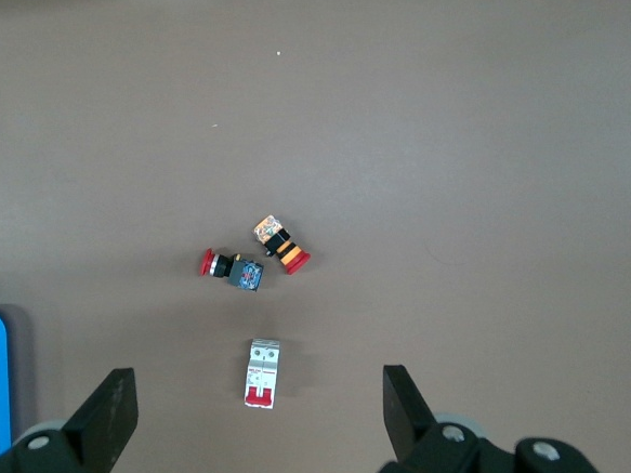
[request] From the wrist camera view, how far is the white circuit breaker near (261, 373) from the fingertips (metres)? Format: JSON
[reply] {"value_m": 0.362}
